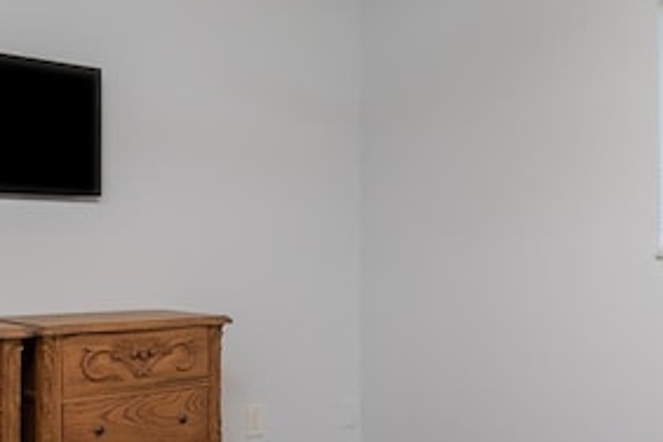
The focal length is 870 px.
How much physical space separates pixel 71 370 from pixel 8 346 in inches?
8.1

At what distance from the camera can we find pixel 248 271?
3601 millimetres

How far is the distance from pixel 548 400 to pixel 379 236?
1125mm

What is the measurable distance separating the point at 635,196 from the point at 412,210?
3.58 ft

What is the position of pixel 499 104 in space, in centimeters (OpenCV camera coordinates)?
(66, -45, 338)

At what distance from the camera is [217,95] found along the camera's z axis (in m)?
3.56

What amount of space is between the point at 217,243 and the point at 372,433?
3.77 feet

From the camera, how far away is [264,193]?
12.0 feet

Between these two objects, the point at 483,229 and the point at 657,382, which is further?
the point at 483,229

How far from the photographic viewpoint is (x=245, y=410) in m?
3.56

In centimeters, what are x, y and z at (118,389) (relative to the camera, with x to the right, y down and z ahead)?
(-65, 52, 268)

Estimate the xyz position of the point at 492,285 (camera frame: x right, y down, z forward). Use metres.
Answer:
(0.64, 0.26, 3.37)

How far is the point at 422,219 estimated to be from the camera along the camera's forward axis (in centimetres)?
369

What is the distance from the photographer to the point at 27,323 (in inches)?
104

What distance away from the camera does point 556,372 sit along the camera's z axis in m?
3.12

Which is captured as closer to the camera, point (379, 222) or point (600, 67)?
point (600, 67)

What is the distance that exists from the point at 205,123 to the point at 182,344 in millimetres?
1039

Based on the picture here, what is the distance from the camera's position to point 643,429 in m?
2.82

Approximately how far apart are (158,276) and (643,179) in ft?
5.91

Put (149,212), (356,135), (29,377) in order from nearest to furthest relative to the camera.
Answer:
1. (29,377)
2. (149,212)
3. (356,135)

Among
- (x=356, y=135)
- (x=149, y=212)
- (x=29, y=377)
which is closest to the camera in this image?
(x=29, y=377)

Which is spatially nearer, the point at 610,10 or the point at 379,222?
the point at 610,10

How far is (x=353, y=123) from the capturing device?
13.1ft
